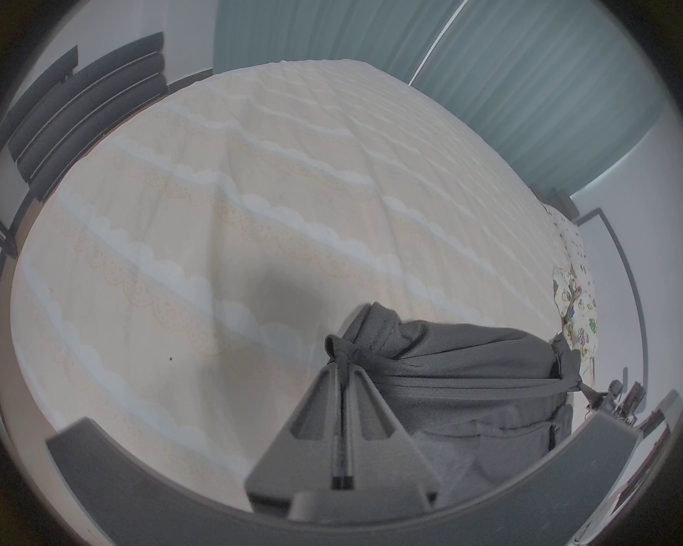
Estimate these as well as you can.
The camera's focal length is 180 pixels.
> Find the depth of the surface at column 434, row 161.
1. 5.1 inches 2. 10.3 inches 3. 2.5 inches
2.
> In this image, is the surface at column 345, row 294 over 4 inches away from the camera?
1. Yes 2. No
1.
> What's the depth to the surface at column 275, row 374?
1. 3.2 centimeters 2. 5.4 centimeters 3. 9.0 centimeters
3.
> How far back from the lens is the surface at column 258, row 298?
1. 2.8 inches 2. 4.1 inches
2.
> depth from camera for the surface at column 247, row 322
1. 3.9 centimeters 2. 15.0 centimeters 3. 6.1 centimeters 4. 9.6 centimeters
4.
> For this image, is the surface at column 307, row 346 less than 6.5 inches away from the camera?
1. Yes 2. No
1.
